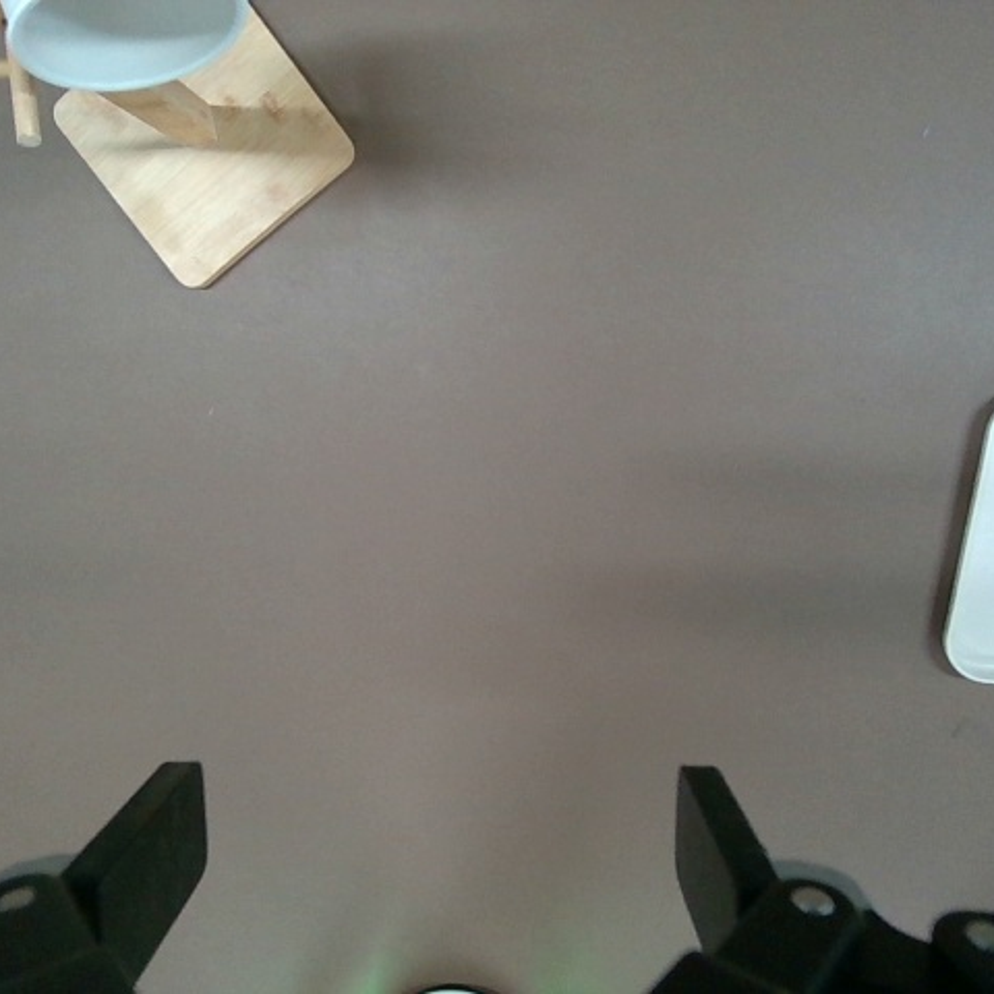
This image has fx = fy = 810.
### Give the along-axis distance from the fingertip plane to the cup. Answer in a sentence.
The approach depth from the fingertips to the cup is about 187mm.

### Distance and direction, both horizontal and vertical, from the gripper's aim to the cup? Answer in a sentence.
The alignment correction needed for the cup in the gripper's own frame is 151mm to the left and 237mm up.

